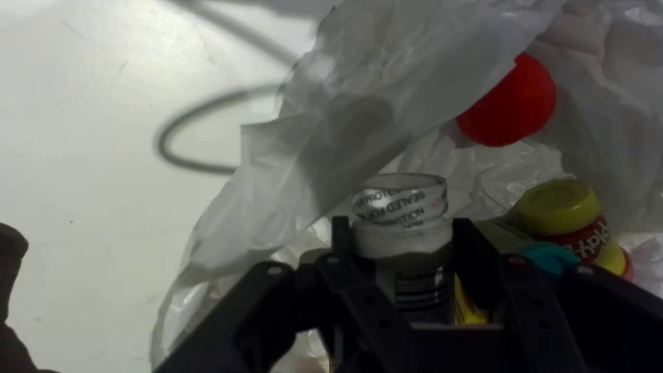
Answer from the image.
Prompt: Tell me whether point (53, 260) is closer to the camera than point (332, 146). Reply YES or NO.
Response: NO

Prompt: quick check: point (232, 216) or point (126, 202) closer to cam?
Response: point (232, 216)

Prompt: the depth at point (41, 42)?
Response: ~6.8 inches

